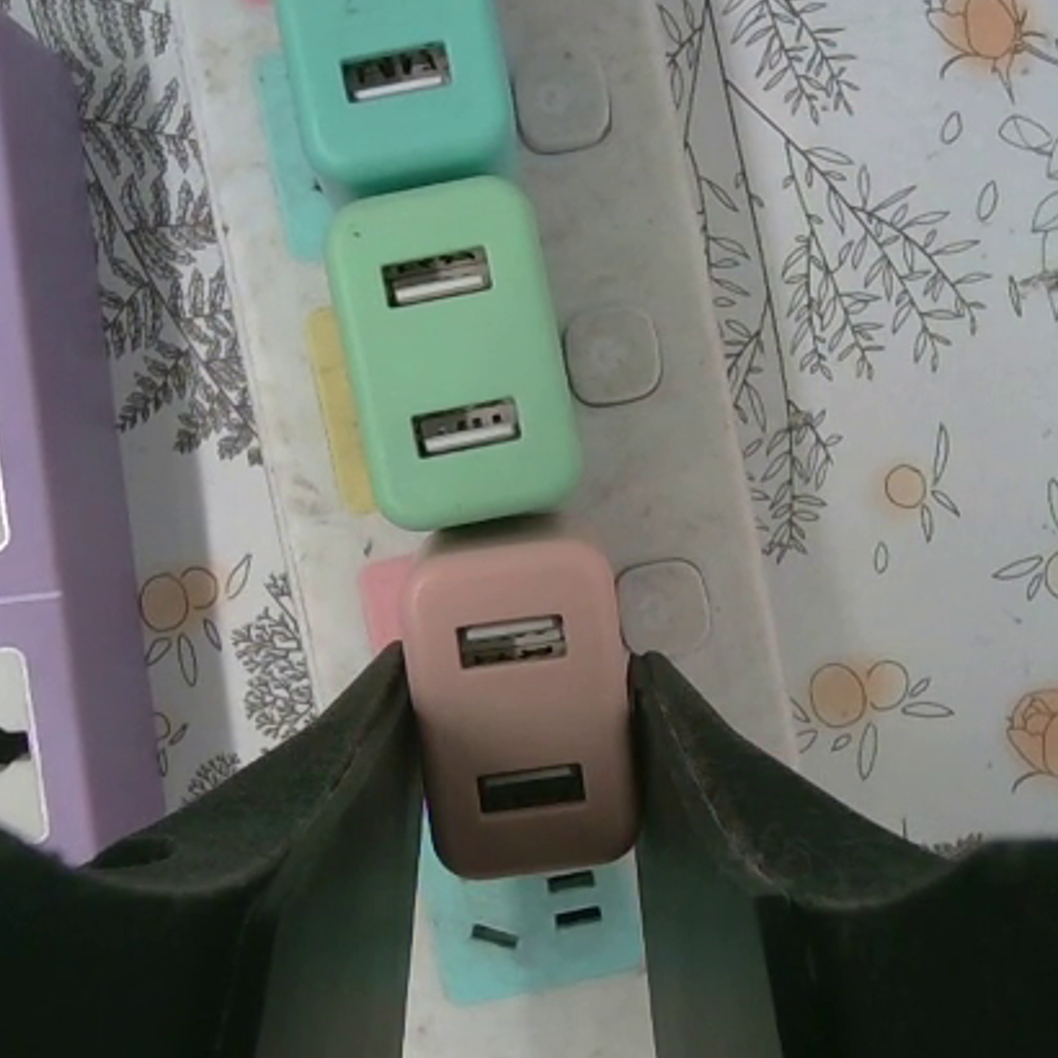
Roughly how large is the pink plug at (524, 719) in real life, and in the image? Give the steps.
True size ≈ 4.2 cm
Edges: (496, 524), (546, 871)
Size in the image = √((546 - 496)² + (871 - 524)²) = 351 px
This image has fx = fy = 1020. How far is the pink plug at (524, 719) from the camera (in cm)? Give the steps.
Distance from the camera = focal length · true size / size in the image = 1020 · 4.2 / 351 = 12.2 cm
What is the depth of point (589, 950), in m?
0.16
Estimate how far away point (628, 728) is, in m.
0.12
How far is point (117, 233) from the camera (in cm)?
19.4
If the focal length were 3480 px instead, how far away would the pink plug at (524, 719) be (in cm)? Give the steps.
Distance from the camera = focal length · true size / size in the image = 3480 · 4.2 / 351 = 41.6 cm
